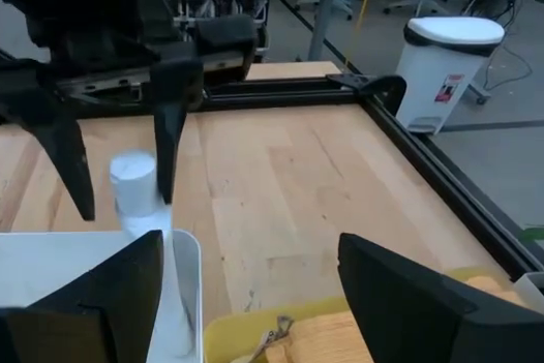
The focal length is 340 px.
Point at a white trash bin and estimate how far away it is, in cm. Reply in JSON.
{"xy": [451, 44], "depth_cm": 164.1}
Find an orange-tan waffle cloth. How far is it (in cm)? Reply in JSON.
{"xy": [322, 346], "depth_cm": 22.1}
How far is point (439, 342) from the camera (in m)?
0.064
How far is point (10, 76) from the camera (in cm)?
17.6
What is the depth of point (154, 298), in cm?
9.1
